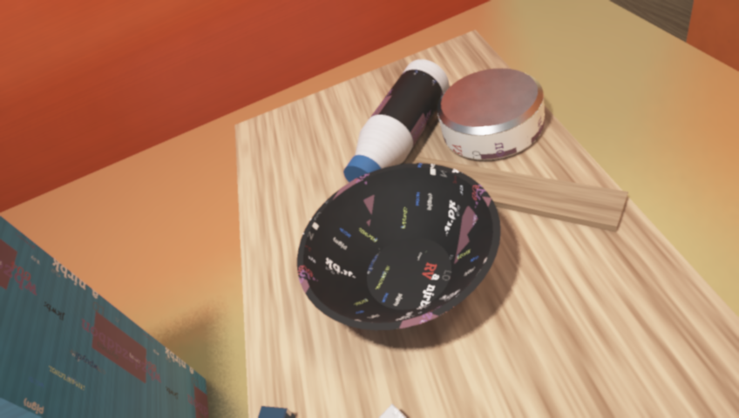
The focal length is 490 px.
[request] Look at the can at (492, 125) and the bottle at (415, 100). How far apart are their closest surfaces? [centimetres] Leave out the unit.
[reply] 0.8
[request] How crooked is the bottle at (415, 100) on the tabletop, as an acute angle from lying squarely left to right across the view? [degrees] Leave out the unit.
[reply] 61
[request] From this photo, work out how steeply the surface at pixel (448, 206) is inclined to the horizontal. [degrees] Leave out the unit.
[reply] 51
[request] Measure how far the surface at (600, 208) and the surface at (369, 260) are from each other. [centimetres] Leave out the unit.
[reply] 16.3
